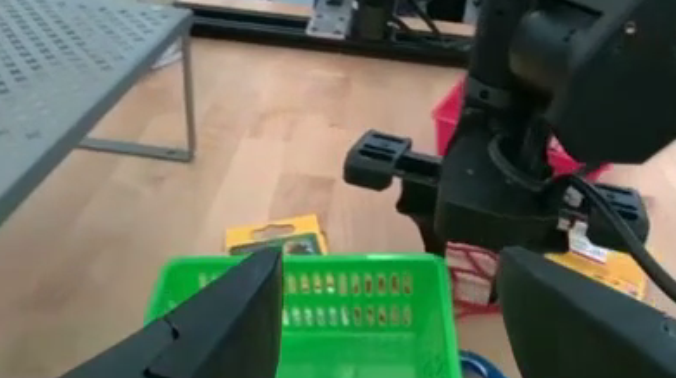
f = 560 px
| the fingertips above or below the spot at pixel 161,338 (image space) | above |
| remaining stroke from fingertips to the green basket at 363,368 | 163 mm |
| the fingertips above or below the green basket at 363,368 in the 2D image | above |
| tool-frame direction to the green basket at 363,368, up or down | down |
